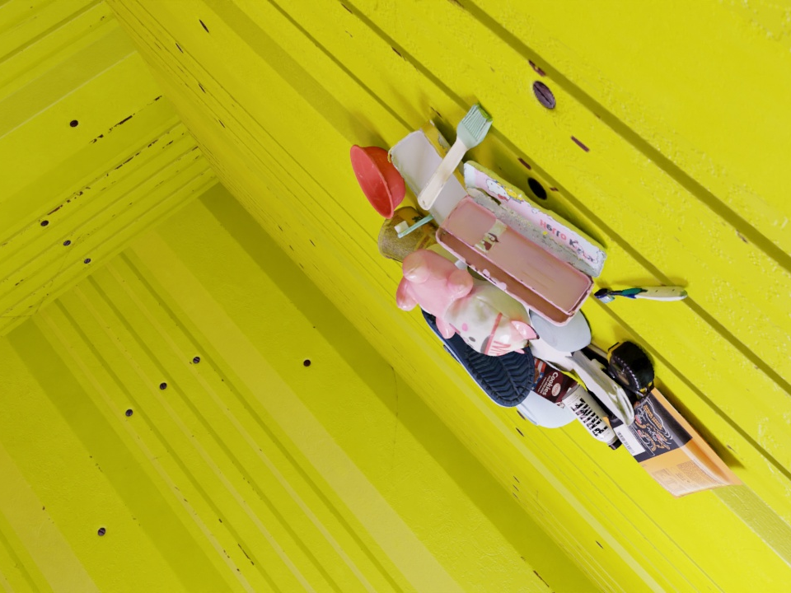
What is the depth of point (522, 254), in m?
0.83
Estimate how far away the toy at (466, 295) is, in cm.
106.1
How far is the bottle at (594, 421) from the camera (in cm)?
120.4
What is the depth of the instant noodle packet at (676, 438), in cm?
105.4
